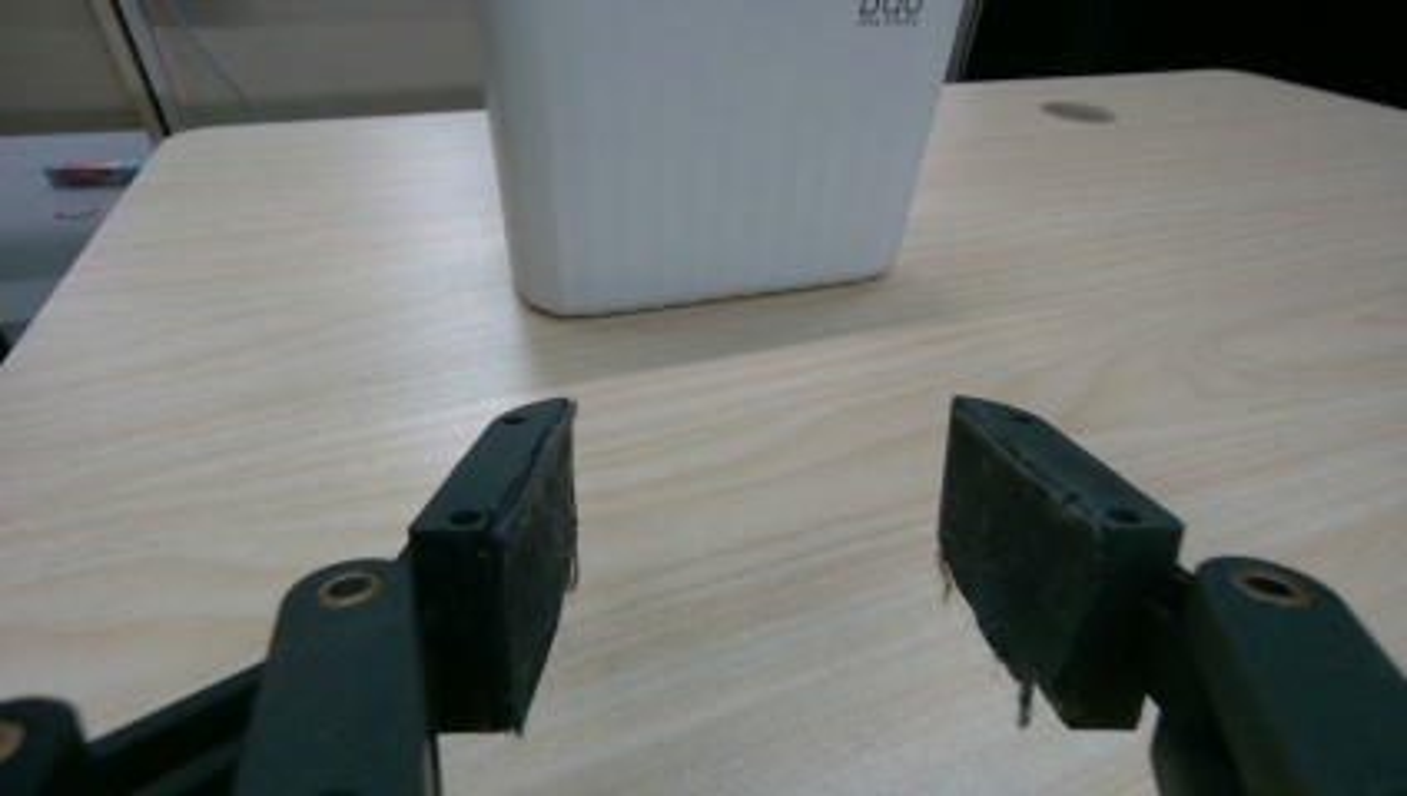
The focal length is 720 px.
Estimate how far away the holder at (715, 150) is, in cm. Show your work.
True size ≈ 13.7 cm
Edge pixels: (496, 157), (920, 157)
Apparent size = 920 − 496 = 424 px
Depth = focal length × true size / apparent size = 720 × 13.7 / 424 = 23.3 cm
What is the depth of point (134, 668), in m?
0.13
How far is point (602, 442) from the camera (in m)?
0.19
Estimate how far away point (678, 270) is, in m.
0.24
